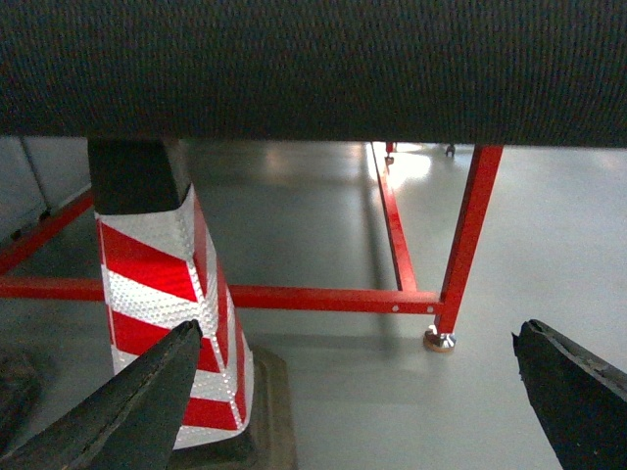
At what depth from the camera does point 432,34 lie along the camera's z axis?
3.91 inches

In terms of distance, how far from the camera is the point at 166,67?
107 millimetres

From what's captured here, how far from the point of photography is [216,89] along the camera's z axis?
0.365 ft

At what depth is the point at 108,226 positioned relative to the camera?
49.5 centimetres

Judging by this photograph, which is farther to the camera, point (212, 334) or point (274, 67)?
point (212, 334)

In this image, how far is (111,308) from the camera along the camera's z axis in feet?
1.78

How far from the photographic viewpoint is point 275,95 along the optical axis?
0.366 ft

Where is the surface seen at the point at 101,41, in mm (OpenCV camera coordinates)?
(-59, -55, 105)

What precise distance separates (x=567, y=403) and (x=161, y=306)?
0.54 meters

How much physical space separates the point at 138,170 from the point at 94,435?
464 mm

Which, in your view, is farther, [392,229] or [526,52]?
[392,229]

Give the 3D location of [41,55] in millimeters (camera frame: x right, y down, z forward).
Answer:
(-76, -51, 106)

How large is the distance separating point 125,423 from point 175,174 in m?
0.48

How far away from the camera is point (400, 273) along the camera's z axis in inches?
39.68

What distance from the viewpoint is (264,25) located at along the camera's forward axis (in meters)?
0.10

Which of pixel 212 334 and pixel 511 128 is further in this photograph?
pixel 212 334

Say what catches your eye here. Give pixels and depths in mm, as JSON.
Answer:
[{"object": "striped cone", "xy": [162, 294], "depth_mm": 541}]

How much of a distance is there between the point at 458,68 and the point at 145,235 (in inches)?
18.89
